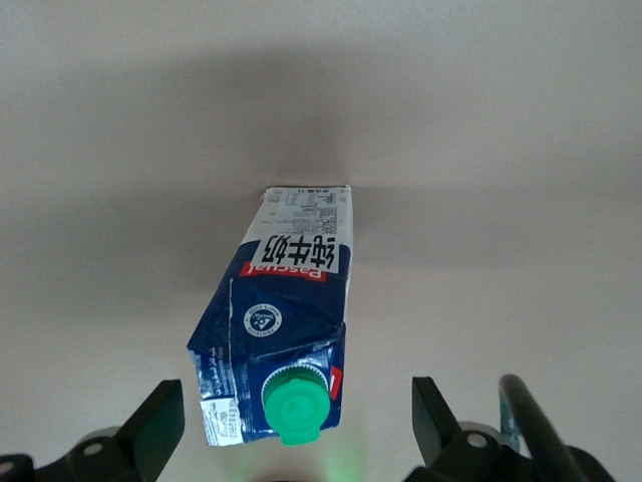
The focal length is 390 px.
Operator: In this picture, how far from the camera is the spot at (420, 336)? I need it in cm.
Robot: 42.3 centimeters.
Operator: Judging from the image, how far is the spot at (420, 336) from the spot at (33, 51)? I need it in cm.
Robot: 43.0 centimeters.
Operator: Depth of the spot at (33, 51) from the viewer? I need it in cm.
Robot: 29.3 centimeters.
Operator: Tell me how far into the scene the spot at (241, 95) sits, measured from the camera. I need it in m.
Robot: 0.305 meters.
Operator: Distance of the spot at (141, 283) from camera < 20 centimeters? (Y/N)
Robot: N.
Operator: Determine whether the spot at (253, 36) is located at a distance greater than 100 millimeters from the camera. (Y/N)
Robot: Y.
